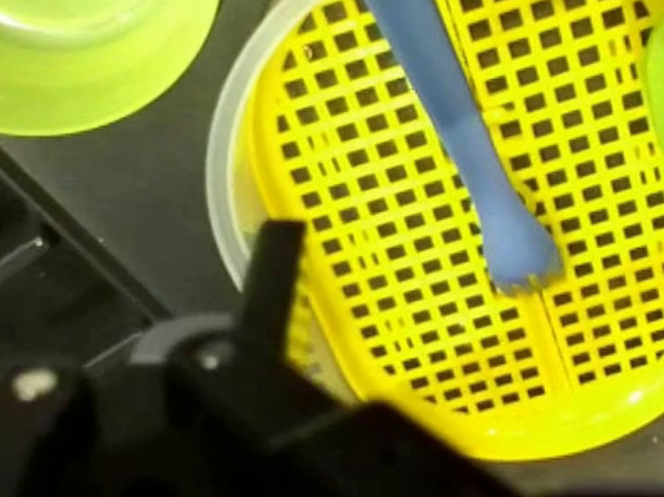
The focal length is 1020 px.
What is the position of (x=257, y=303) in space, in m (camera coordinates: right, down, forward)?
(-0.009, 0.007, 0.130)

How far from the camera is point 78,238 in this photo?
1.319 feet

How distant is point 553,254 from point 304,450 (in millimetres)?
285

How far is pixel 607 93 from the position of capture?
0.34 meters

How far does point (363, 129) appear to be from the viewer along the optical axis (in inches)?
13.94

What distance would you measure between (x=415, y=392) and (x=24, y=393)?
12.79 inches

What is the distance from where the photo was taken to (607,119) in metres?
0.35

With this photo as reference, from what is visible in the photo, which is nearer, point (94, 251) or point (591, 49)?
point (591, 49)

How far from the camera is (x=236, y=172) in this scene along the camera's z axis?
31.9cm

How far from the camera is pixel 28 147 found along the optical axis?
15.06 inches

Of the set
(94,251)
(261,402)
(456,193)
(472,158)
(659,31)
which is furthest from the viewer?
(94,251)

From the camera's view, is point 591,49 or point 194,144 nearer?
point 591,49

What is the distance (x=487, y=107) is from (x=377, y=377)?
128mm

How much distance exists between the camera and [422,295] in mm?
397

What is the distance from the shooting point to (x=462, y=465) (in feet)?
0.30

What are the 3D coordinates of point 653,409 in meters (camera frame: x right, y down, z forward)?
(0.132, 0.066, 0.414)

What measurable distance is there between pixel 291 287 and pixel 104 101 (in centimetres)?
21.3

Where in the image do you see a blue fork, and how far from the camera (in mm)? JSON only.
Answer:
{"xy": [465, 121], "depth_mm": 313}

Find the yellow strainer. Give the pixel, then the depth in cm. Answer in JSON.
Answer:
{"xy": [539, 434], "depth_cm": 43.0}
